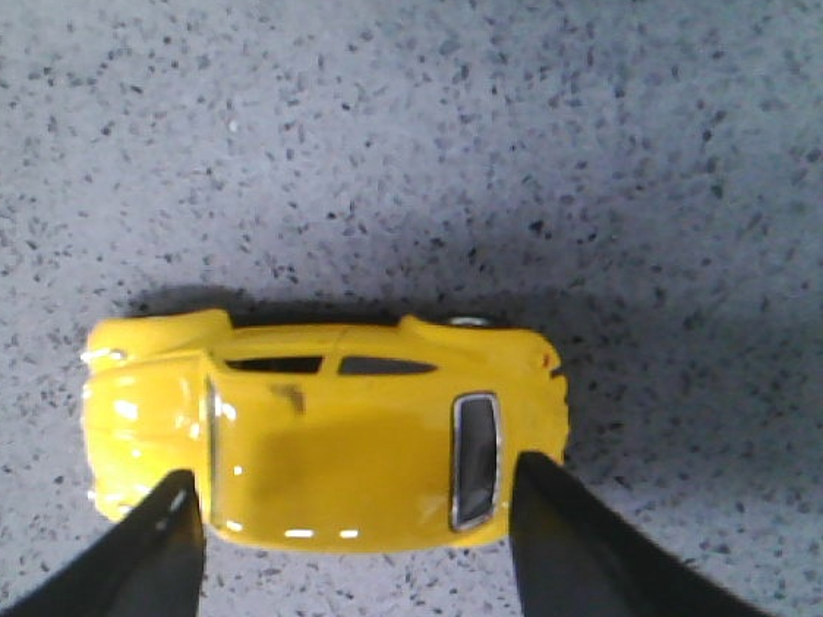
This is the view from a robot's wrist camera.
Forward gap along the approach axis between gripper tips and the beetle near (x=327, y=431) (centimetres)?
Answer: Around 1.9 centimetres to go.
